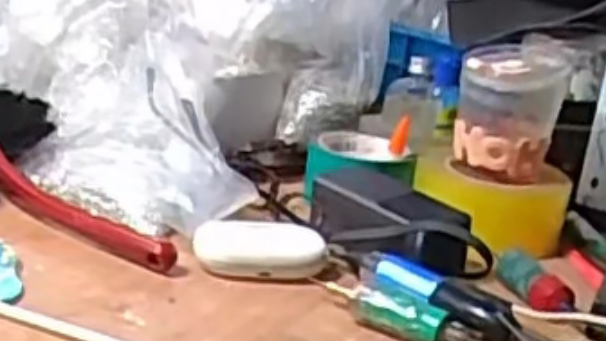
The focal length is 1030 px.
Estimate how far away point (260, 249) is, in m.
0.719
